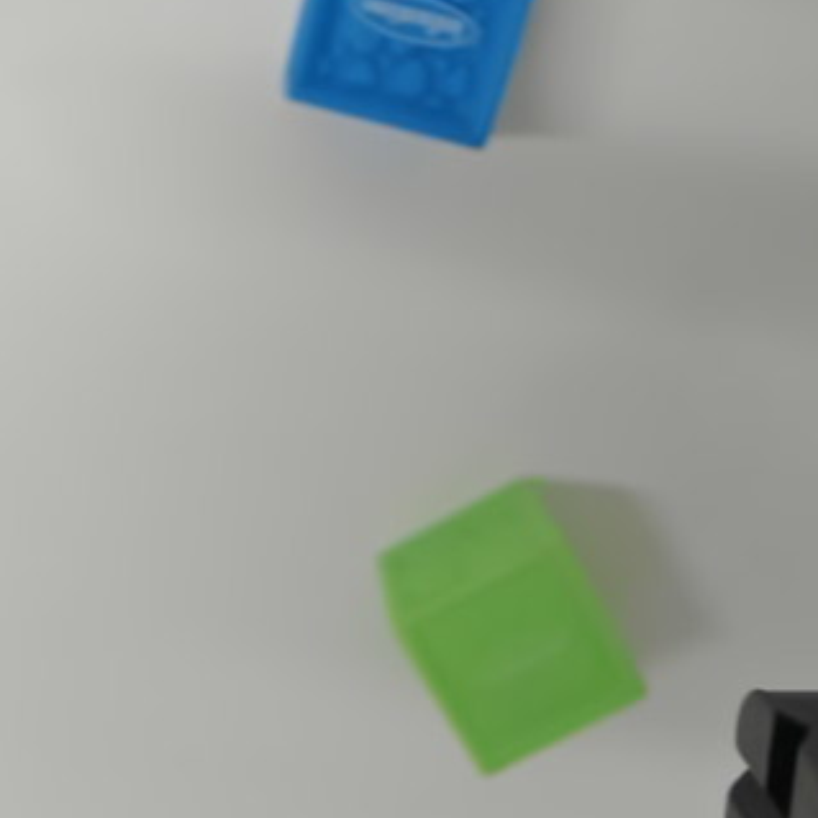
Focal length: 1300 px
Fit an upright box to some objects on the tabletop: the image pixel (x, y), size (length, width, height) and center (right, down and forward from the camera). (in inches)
- green block: [496, 611], [2.3, 2.1, 2.1], [1.1, 2.4, 15.6] in

